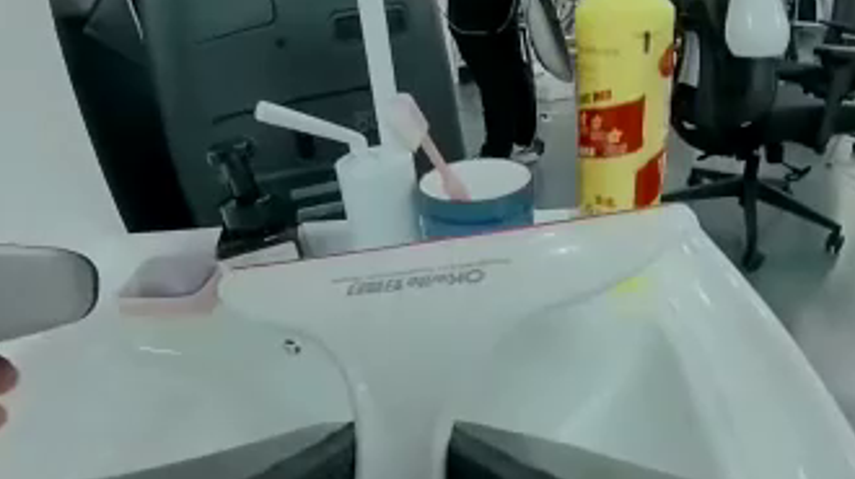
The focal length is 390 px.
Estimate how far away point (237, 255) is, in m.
0.286
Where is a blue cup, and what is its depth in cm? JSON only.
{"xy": [503, 187], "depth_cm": 23.3}
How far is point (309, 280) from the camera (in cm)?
12.2
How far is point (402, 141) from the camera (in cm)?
25.5
